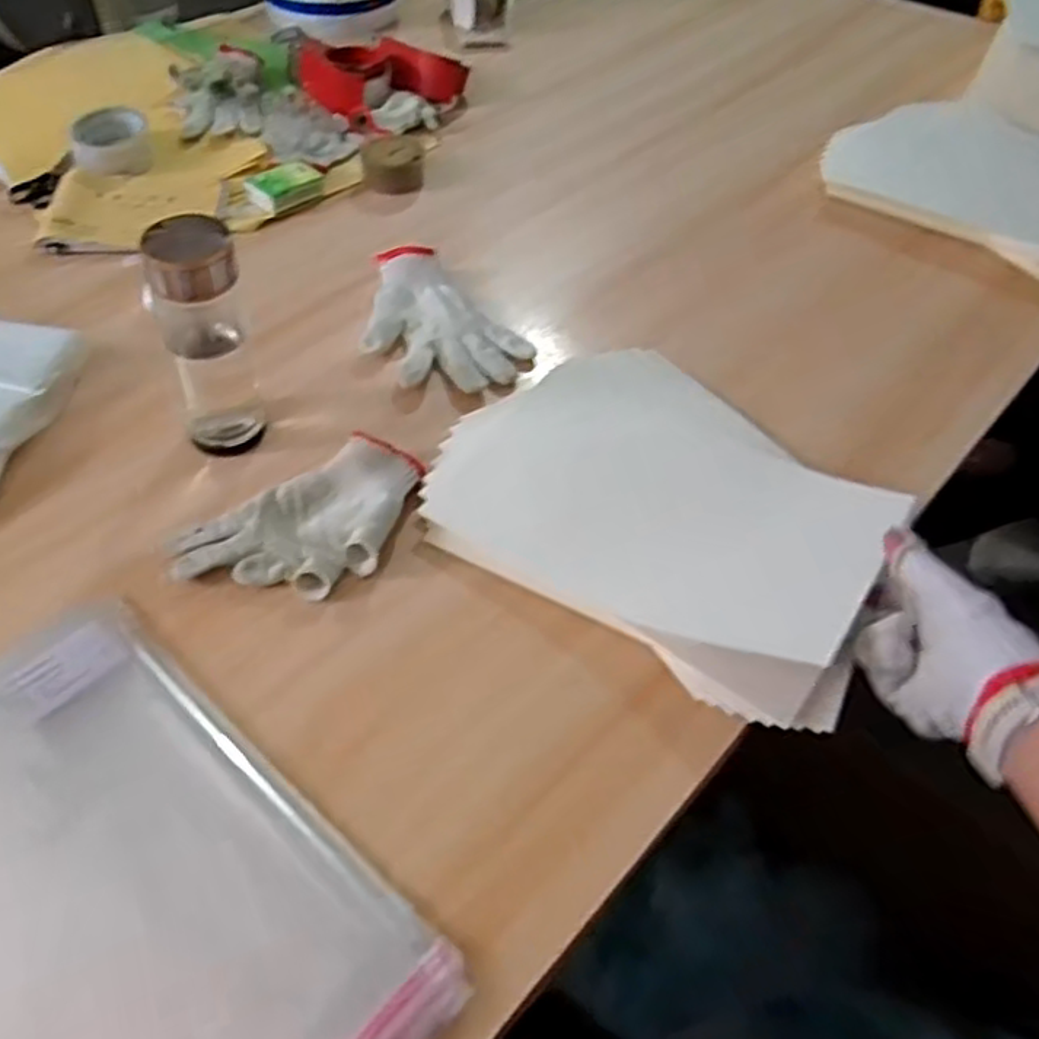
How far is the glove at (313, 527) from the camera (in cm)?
64.4
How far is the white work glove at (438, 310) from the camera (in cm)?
80.6
